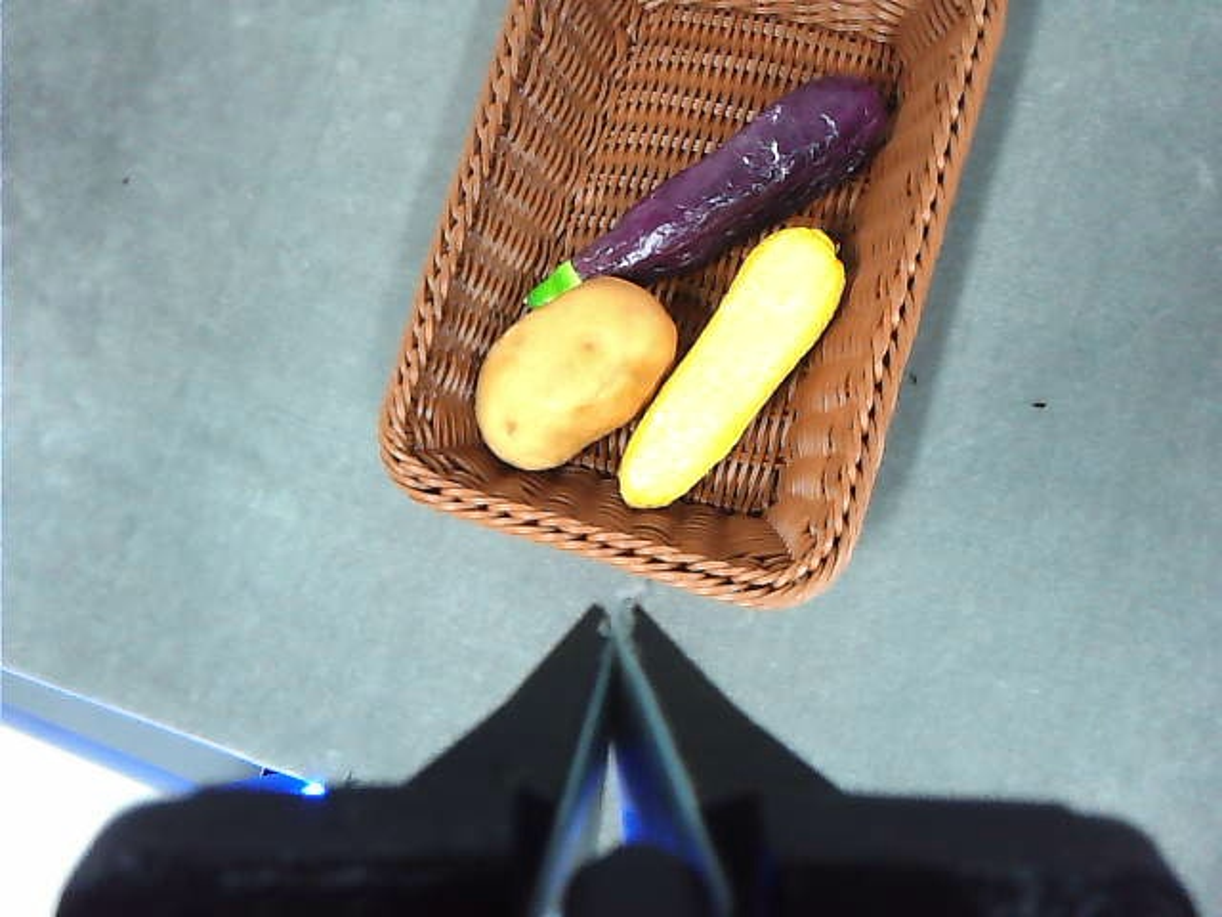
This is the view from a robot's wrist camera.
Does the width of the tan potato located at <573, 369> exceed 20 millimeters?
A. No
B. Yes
B. Yes
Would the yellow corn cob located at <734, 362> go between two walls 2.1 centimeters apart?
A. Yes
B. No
B. No
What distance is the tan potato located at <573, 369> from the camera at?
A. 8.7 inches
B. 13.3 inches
B. 13.3 inches
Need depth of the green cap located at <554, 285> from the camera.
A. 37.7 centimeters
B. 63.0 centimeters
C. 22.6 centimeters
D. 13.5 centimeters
A. 37.7 centimeters
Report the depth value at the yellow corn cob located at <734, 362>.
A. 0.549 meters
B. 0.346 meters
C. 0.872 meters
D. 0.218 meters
B. 0.346 meters
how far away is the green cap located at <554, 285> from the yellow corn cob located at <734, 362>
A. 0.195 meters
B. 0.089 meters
B. 0.089 meters
